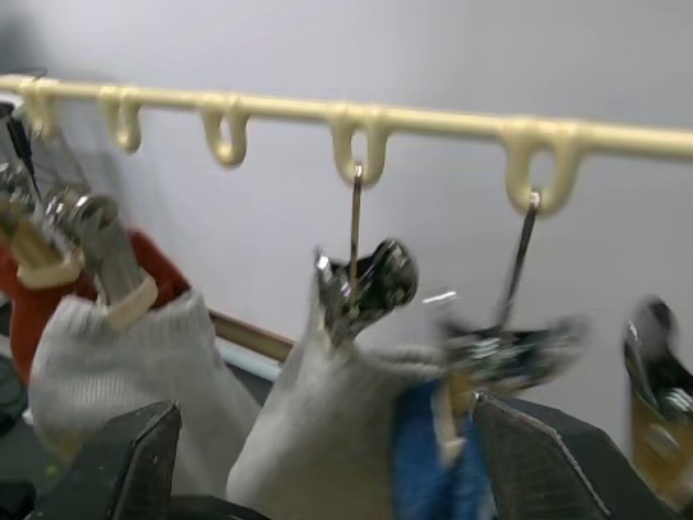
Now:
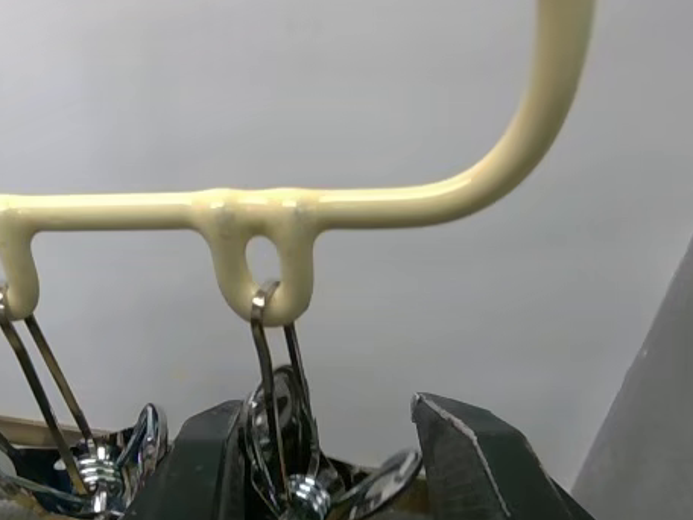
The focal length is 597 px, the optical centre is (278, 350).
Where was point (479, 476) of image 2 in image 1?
on the gripper
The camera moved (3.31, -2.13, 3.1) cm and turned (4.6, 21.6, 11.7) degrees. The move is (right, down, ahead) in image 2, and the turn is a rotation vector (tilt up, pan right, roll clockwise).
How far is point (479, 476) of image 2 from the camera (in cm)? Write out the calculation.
Match in image 1: it moves with the camera, so can't triangulate
Estimated depth ≈ 7.6 cm
